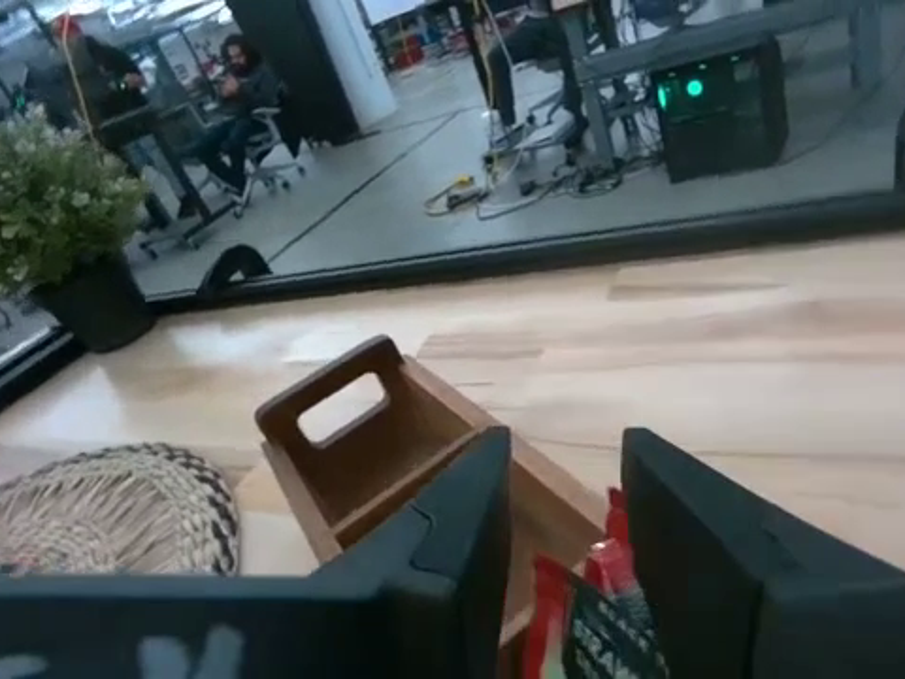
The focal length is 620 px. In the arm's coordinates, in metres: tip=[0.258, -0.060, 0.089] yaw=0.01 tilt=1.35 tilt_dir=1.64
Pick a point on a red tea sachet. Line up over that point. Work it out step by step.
Red tea sachet: at (606, 589)
Spot straight below the gripper: (616, 602)
Error right in the image ≈ -0.002 m
Error up in the image ≈ 0.004 m
Image right, in the arm's axes = (cos(yaw), sin(yaw)) = (cos(0.01), sin(0.01)) = (1.000, 0.010)
Image up, in the arm's axes = (-sin(yaw), cos(yaw)) = (-0.010, 1.000)
Move = error right × image right + error up × image up = -0.002 × (1.000, 0.010) + 0.004 × (-0.010, 1.000) = (-0.002, 0.004) m
Target = tip + move = (0.258, -0.060) + (-0.002, 0.004) = (0.256, -0.056) m
Distance to move = √((-0.002)² + 0.004²) = 0.004 m
Lined up before the move (within 0.02 m)? 0.004 < 0.02, so yes
